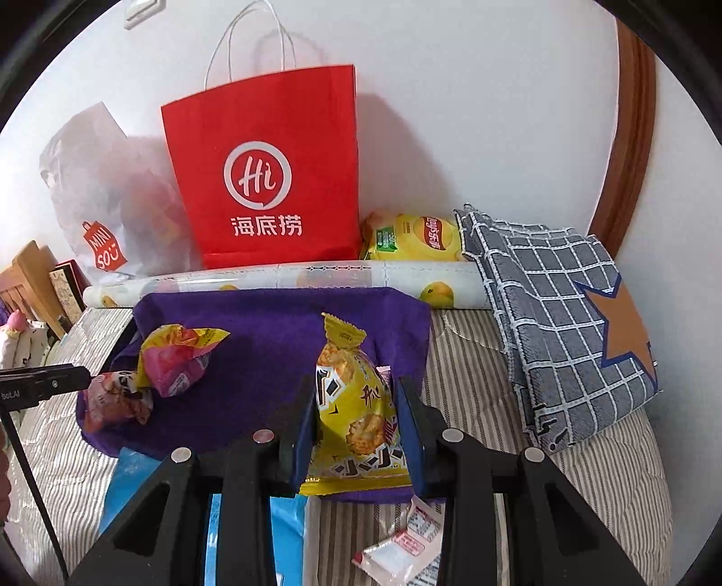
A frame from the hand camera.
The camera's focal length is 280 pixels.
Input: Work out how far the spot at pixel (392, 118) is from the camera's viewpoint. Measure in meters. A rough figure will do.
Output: about 0.31 m
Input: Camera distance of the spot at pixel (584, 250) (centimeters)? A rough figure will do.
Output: about 31 cm
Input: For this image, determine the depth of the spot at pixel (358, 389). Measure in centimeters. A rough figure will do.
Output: about 11 cm
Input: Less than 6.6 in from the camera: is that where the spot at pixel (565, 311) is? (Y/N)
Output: N
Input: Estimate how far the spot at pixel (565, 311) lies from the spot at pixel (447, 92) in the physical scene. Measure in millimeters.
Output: about 323 mm
